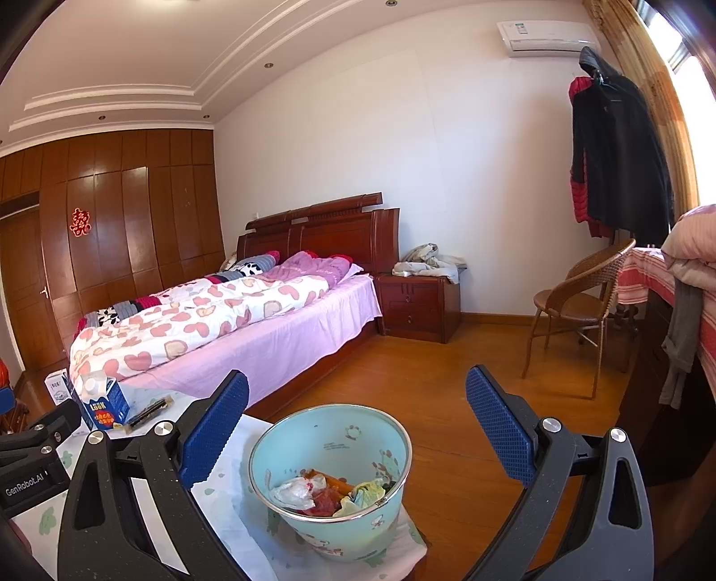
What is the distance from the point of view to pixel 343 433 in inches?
16.82

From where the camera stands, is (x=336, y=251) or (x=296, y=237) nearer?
(x=336, y=251)

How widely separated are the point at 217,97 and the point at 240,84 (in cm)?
41.3

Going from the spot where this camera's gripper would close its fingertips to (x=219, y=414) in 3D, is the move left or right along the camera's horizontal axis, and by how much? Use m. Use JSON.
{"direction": "left", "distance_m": 0.054}

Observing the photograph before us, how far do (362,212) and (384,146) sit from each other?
1.990 ft

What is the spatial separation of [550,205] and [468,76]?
119.1 cm

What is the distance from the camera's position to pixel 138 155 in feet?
7.941

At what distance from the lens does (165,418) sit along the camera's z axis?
0.363m

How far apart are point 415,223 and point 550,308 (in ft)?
4.354

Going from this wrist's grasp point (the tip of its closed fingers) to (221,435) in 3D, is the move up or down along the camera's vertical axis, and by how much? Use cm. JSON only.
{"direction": "down", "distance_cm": 2.0}

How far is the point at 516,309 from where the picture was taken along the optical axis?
6.115 feet

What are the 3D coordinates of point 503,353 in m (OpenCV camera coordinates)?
(0.938, 0.383, 1.542)

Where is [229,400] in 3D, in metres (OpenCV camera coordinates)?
(-0.052, 0.045, 0.101)

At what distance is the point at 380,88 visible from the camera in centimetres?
194.2

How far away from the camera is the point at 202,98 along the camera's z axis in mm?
2548

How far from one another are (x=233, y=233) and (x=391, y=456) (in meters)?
3.784

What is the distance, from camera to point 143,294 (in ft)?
8.939

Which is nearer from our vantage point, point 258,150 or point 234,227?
point 258,150

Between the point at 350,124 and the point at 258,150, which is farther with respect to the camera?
the point at 258,150

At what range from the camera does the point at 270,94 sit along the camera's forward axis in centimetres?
262.6

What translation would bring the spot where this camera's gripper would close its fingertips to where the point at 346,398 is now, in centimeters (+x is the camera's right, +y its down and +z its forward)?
(-4.4, 52.3, 126.2)

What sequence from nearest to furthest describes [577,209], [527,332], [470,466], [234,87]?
[470,466] < [577,209] < [527,332] < [234,87]

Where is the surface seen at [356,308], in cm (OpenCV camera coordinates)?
(1.1, 10.0, 185.3)

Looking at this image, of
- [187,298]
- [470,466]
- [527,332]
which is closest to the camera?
[470,466]

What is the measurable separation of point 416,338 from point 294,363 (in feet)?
3.093

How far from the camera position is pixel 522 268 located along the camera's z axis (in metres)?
1.762

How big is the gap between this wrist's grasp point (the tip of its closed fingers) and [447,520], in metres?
0.882
